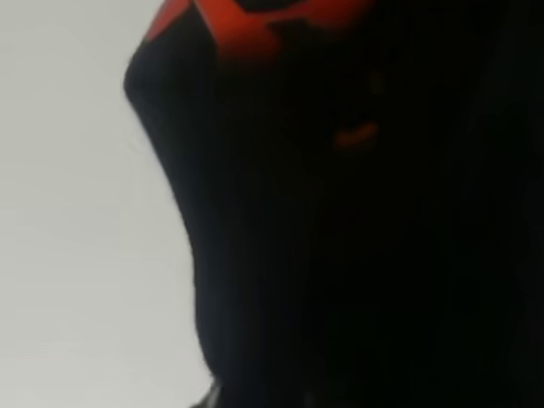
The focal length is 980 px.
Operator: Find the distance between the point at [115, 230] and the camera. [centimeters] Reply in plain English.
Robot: In this image, the depth of the point at [115, 230] is roughly 47.6 centimeters.
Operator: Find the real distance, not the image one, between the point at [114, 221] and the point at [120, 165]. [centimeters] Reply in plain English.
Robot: The point at [114, 221] and the point at [120, 165] sit about 2.7 centimeters from each other.
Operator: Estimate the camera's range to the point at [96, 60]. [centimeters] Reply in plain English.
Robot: In camera coordinates, the point at [96, 60] has a depth of 48.2 centimeters.
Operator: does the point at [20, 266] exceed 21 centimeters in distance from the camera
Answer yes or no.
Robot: Yes.
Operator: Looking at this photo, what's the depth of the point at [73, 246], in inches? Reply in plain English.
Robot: The camera is separated from the point at [73, 246] by 18.9 inches.
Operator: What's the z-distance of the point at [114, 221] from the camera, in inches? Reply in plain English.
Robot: From the viewpoint of this photo, the point at [114, 221] is 18.7 inches away.
